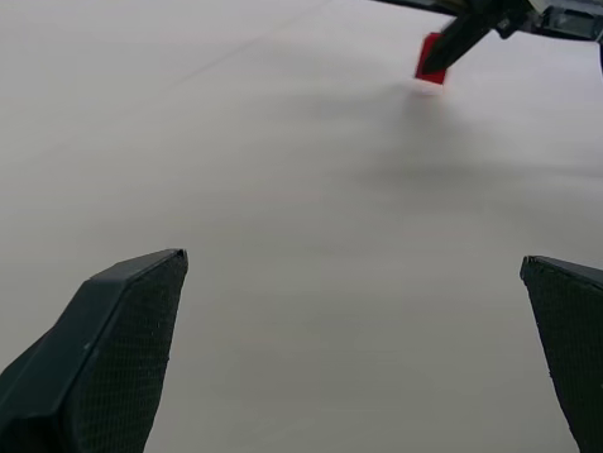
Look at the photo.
Compute the depth difference, the spot at (432, 85) minus the spot at (593, 448). Tell me briefly.
by 0.44 m
the spot at (512, 3) or the spot at (140, 423) nearer to camera
Answer in a sentence.
The spot at (140, 423) is nearer the lens.
Is the gap between the camera and the spot at (478, 17) smaller than 0.73 m? Write 1 for yes and 0 for no.
1
camera to the spot at (82, 286) distance pls
Answer in a sentence.
The camera is 0.08 m from the spot at (82, 286).
Report the point-to-point distance between the spot at (432, 85) and the spot at (478, 17). Tell me briefly.
Approximately 0.09 m.
